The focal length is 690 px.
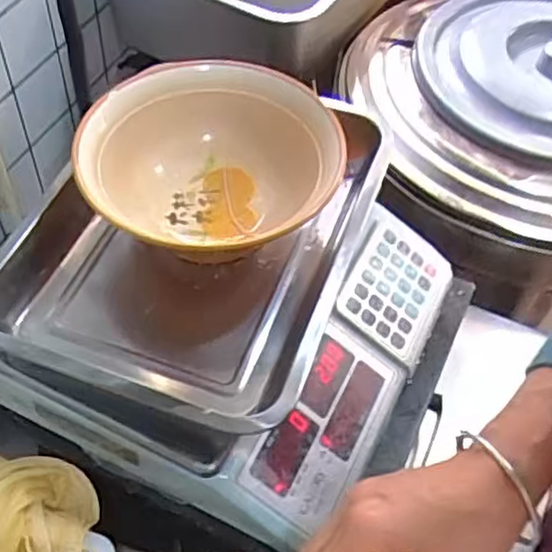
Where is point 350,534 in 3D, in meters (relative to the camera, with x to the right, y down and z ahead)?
(0.039, 0.137, 0.360)

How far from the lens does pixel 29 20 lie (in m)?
0.872

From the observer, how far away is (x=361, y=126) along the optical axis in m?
0.654

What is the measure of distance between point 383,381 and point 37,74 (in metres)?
0.662

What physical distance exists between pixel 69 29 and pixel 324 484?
538mm

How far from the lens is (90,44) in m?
1.031

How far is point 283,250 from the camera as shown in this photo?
591mm

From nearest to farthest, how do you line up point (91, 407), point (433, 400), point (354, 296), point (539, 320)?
point (91, 407) → point (354, 296) → point (433, 400) → point (539, 320)

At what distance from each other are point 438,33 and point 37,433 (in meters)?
0.704

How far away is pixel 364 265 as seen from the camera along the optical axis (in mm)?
629

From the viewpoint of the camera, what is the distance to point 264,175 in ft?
2.016

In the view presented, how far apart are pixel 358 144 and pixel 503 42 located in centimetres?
40.6

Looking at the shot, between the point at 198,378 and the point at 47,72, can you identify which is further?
the point at 47,72

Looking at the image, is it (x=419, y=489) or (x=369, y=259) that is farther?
(x=369, y=259)

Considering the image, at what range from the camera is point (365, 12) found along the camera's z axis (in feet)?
3.782

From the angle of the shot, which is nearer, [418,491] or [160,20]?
[418,491]

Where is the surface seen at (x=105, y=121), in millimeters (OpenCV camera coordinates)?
(-134, -121, 540)

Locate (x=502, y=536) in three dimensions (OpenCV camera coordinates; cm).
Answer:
(11.4, 13.2, 34.9)

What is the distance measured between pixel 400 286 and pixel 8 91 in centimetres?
60.5

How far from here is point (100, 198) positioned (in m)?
0.515

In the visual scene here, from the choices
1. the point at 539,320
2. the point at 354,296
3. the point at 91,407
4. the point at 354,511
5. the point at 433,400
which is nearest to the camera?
the point at 354,511

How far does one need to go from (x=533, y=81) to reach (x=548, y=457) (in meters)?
0.680

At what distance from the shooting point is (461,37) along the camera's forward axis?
92.5cm
